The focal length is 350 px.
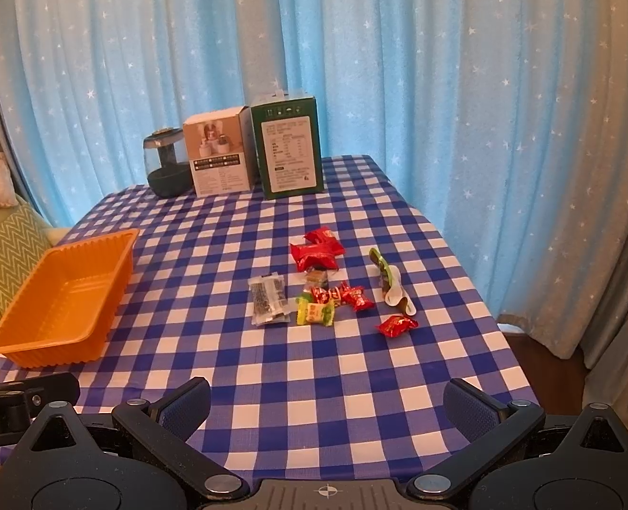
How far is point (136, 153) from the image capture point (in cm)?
115.4

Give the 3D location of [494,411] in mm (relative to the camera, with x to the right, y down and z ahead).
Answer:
(51, 43, 85)

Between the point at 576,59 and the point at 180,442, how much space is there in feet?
3.827

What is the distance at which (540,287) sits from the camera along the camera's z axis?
1157 millimetres

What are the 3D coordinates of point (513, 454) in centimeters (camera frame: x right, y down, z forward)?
(4.4, 4.3, 6.0)

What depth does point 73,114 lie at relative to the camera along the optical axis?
3.582ft

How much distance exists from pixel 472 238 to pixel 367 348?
0.818 meters

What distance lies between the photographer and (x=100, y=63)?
3.156 ft

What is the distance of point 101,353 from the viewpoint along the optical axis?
0.409 metres

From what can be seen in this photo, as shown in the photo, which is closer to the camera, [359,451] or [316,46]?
[359,451]

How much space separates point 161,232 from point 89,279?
0.179 metres

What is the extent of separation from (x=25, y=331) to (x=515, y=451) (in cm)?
62.3

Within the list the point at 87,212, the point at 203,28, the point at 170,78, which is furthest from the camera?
the point at 87,212

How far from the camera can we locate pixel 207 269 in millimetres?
551

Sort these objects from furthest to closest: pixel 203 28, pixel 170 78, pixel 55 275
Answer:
pixel 170 78 > pixel 203 28 > pixel 55 275

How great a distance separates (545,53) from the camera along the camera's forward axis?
0.713 meters

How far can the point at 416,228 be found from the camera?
59.7 centimetres

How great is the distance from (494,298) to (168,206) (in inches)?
44.21

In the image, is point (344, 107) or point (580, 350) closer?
point (344, 107)

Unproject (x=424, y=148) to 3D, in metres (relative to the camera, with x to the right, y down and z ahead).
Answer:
(0.313, -0.313, 0.968)

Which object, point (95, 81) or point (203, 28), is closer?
point (203, 28)

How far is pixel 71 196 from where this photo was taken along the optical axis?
1.315 metres

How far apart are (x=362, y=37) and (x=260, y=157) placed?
44.3 cm
